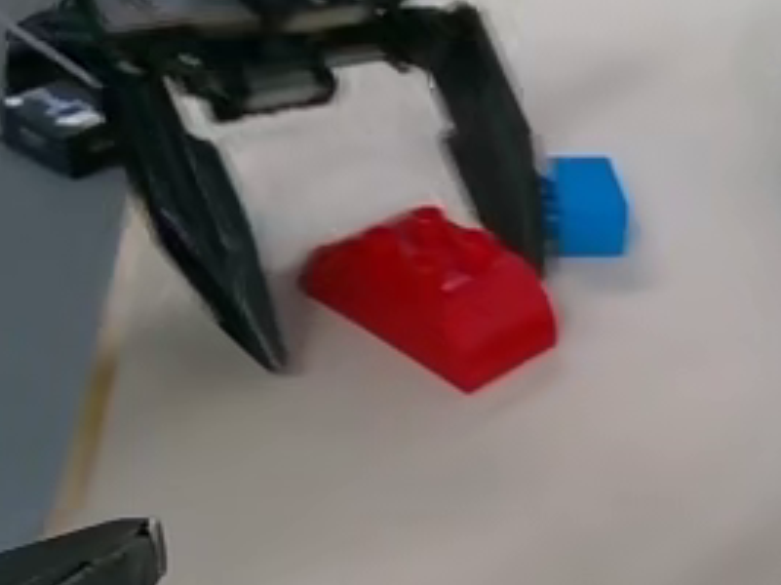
Input: Suppose the small blue block @ (x=586, y=185) was accidentally set down in the red block @ (x=428, y=285)'s spot. To return it, should it go left or right in this view? Format: JSON
Output: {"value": "right"}
Input: Sweeping a sheet leftward across the whole view, which ends up covered first: the small blue block @ (x=586, y=185) or the red block @ (x=428, y=285)? Format: JSON
Output: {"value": "the small blue block"}
Input: If the items were numbered upward starting from the bottom of the picture, which of the red block @ (x=428, y=285) or the small blue block @ (x=586, y=185) gets the larger number? Format: JSON
Output: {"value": "the small blue block"}
